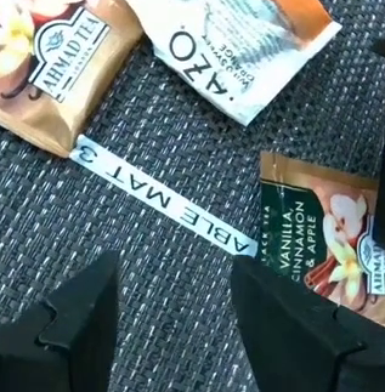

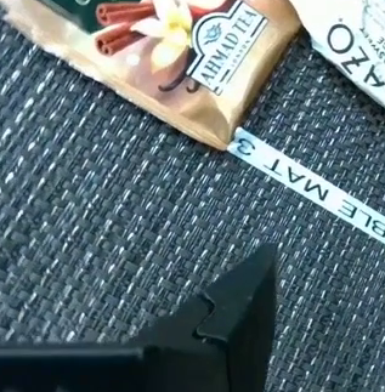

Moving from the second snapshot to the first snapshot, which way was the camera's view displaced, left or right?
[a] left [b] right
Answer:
b
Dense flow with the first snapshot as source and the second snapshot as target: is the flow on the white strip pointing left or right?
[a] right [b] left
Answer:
a
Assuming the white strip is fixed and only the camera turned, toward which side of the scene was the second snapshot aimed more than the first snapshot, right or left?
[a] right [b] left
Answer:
b
